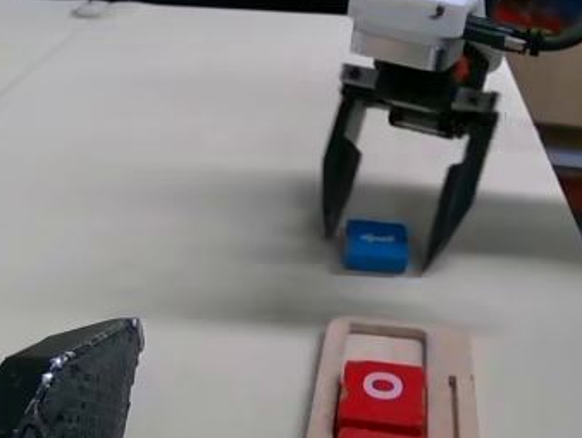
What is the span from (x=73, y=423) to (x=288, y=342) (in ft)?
0.755

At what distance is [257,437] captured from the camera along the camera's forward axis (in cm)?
25.5

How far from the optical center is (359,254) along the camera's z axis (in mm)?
348

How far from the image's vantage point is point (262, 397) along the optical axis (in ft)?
0.895

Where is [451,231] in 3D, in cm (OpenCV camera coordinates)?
(8.4, 0.7, 35.0)

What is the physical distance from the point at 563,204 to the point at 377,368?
0.692 feet

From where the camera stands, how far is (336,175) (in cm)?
36.1

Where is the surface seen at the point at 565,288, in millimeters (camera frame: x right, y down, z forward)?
(143, 36, 342)

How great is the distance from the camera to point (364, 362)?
0.893ft

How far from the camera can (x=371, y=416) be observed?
9.76 inches

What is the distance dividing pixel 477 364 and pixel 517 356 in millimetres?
20

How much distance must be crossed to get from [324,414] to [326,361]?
3.1cm

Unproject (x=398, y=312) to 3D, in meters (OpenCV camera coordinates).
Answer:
(0.053, 0.045, 0.322)

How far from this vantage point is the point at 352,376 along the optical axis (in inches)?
10.45

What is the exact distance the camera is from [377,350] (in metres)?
0.295

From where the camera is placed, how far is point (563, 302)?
332 mm
